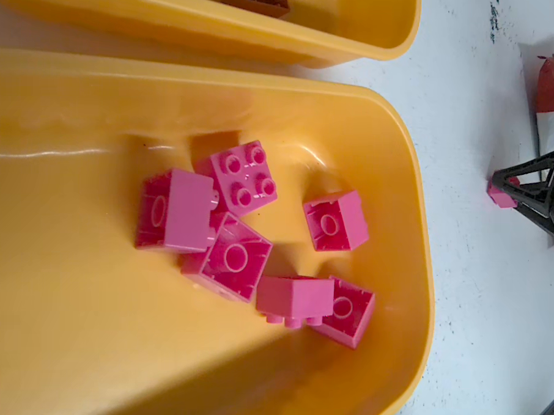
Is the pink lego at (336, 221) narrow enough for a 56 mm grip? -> Yes.
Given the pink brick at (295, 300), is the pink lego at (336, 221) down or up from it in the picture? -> up
